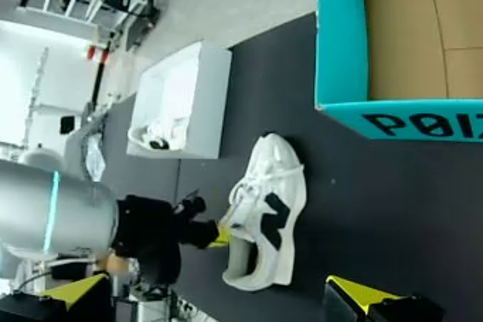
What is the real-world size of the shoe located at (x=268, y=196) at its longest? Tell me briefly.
Estimated 27.9 cm.
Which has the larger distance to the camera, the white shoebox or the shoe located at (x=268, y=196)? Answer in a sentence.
The white shoebox is farther.
